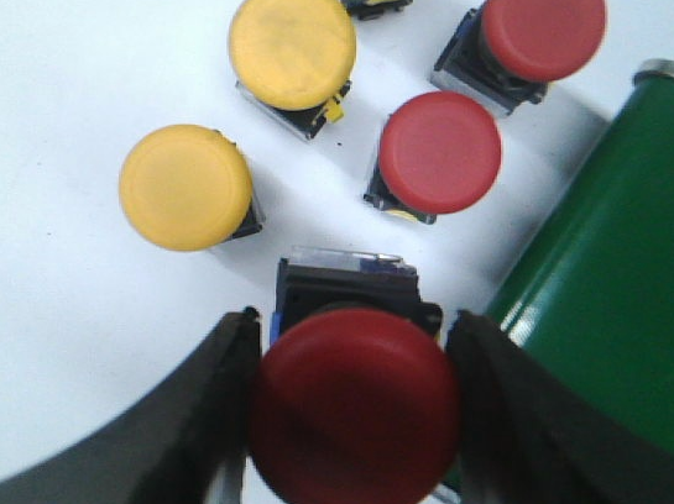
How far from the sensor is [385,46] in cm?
25.2

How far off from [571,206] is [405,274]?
7.7 centimetres

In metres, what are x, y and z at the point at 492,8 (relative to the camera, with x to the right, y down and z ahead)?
(0.048, -0.075, 0.181)

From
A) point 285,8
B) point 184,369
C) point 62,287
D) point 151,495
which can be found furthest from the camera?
point 62,287

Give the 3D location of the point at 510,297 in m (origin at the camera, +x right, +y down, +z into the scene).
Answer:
(0.056, 0.015, 0.197)

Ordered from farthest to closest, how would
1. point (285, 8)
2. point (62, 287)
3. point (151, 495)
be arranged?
point (62, 287) > point (285, 8) > point (151, 495)

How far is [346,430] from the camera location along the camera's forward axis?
10.8 cm

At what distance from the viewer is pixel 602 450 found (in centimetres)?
7.5

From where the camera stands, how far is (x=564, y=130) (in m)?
0.259

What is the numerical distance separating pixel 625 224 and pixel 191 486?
162 mm

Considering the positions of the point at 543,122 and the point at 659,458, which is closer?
the point at 659,458

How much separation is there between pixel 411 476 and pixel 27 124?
0.216 m

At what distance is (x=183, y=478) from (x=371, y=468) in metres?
0.043

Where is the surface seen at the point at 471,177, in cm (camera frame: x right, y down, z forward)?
(4.1, -2.3, 18.3)

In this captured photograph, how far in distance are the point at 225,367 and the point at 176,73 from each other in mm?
181

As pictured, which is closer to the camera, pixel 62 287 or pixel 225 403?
pixel 225 403

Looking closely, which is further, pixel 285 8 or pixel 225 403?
pixel 285 8

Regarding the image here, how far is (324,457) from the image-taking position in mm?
109

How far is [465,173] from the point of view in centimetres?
18.3

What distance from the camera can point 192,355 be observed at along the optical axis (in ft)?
0.346

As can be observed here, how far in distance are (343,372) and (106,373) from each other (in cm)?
17.9

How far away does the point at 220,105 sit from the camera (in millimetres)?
252

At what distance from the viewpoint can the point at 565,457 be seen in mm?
73
